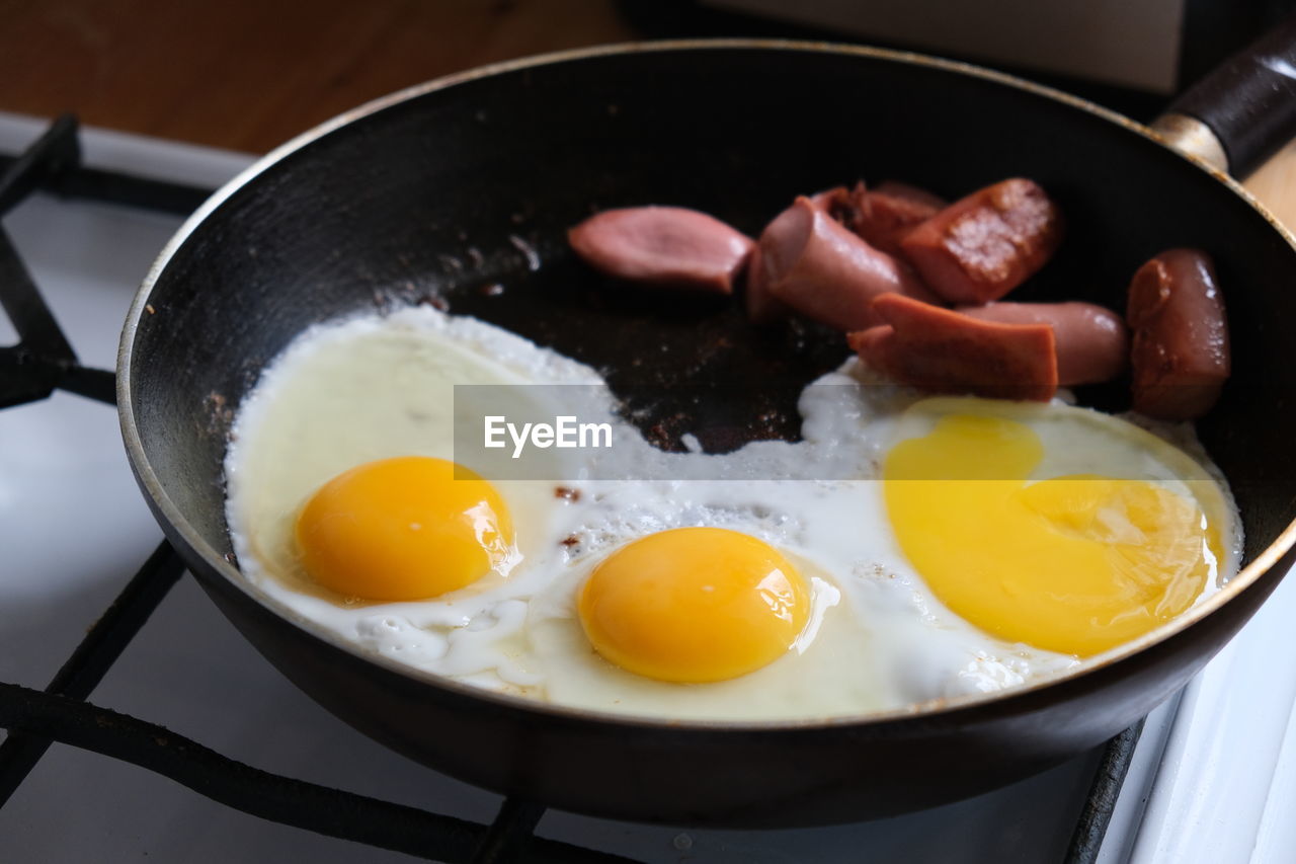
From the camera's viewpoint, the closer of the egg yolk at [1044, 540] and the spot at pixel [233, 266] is the egg yolk at [1044, 540].
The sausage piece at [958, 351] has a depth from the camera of 38.8 cm.
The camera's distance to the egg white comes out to 35.9 cm.
